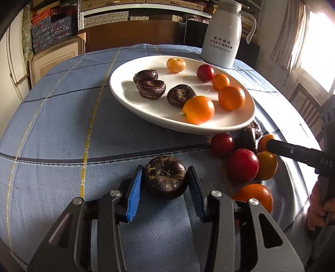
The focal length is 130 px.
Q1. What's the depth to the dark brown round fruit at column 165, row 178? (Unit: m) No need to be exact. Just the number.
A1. 0.10

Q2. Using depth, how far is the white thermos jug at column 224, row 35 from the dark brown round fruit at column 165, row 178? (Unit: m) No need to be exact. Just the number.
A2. 0.48

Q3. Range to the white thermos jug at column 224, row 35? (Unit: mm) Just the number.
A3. 304

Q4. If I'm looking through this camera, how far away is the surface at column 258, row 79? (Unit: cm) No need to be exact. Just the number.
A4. 39

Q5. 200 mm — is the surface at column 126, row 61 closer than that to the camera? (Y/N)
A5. N

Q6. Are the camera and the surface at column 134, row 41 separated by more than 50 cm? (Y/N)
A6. Y

